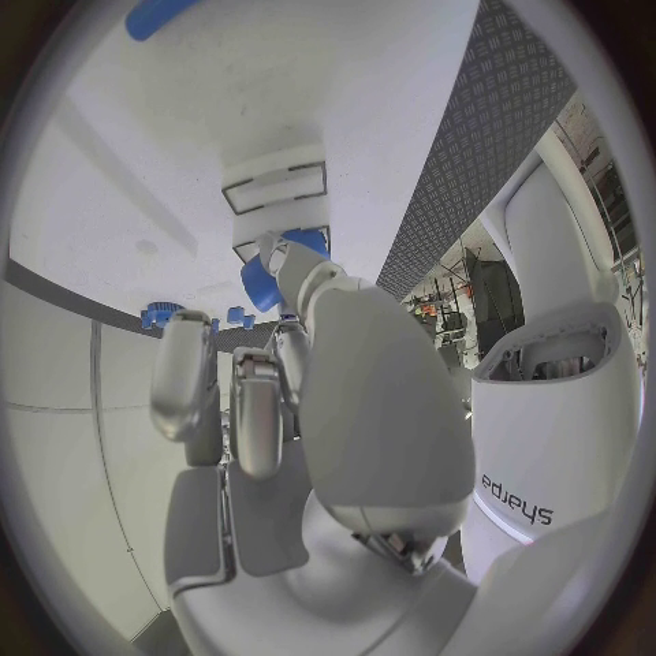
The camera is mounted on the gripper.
1. Which sits further from the lens, point 477,384 or point 401,134? Format: JSON
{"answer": "point 477,384"}
2. Determine whether point 336,160 is located at a distance greater than 20 centimetres from the camera. Format: JSON
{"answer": false}
3. In this photo, does the board at 293,189 lie less than 5 centimetres from the point the shot was taken from? Format: JSON
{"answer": false}
4. Please give distance of point 401,134 from the board at 293,189. Report lengths in centimeters. Format: JSON
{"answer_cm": 6.5}
5. Can you measure point 388,176 to point 379,187? Report lengths in centimeters. Format: JSON
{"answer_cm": 0.9}
6. Which has the larger depth value, point 308,207 or point 253,338? Format: JSON
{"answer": "point 253,338"}
7. In this picture, how far from the camera is point 379,187? Report lengths in centimeters. Format: JSON
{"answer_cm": 10.7}
8. What's the z-distance of point 388,176 from the camera? Report lengths in centimeters. Format: JSON
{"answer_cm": 10.0}
